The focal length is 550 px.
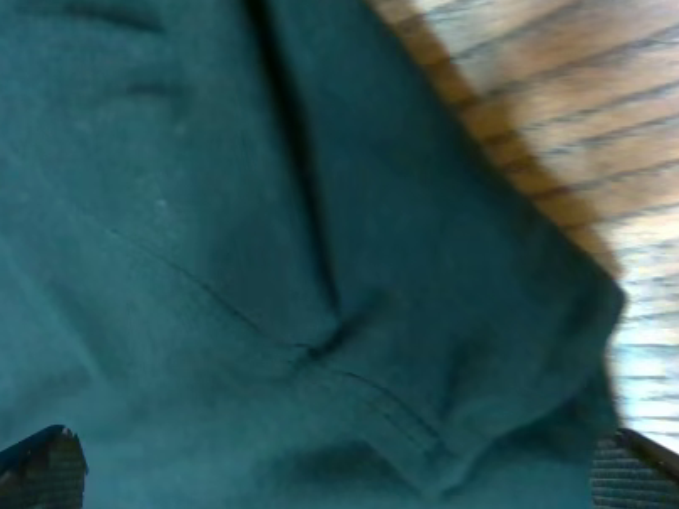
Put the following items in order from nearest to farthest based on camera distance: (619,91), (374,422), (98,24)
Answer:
(619,91)
(98,24)
(374,422)

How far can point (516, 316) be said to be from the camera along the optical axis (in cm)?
13.5

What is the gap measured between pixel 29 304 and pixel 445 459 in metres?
0.143

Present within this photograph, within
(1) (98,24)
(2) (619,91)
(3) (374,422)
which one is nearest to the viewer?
(2) (619,91)

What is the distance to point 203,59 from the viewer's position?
5.12 inches

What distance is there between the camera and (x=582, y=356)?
134 mm

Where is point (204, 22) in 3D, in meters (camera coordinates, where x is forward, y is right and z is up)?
(0.126, -0.031, 0.053)

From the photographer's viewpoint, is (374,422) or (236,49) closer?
(236,49)

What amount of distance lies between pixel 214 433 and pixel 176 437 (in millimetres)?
16

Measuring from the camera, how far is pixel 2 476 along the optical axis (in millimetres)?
73

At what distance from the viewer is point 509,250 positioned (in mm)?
130

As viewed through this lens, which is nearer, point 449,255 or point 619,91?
point 619,91

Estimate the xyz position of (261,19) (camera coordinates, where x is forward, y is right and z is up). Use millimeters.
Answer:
(124, -18, 53)

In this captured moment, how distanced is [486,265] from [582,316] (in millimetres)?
26

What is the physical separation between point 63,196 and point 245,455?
99mm

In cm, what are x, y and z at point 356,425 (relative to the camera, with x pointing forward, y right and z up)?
(16.1, 0.5, -5.1)

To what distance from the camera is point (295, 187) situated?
0.138 m

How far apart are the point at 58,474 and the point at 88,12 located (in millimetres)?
107

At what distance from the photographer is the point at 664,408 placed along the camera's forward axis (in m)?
0.136

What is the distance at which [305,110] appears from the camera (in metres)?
0.130

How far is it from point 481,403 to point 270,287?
6.4 cm

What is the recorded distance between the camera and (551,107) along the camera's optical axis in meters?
0.115
